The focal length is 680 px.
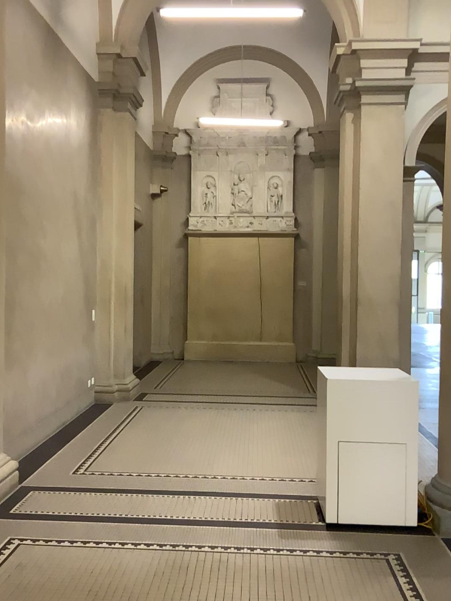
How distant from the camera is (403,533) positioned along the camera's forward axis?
14.8ft

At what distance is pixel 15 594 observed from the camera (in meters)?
3.48

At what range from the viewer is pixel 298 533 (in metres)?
4.42

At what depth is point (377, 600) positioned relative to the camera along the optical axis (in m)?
3.52

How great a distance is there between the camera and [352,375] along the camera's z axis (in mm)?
4683

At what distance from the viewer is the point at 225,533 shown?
4.36 meters

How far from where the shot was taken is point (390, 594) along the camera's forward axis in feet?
11.8

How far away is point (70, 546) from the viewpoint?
4110mm

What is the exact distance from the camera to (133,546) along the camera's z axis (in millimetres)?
4132
